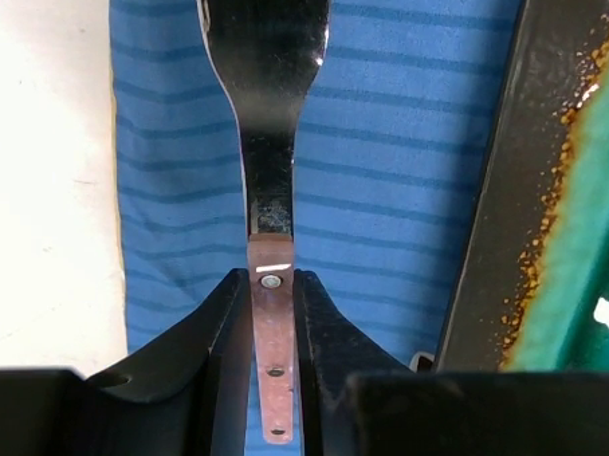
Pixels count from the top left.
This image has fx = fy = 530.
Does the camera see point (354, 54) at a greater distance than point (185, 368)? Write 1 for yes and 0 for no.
1
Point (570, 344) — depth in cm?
16.8
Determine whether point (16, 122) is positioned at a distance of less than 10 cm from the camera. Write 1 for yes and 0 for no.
0
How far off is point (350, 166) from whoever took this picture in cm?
16.0
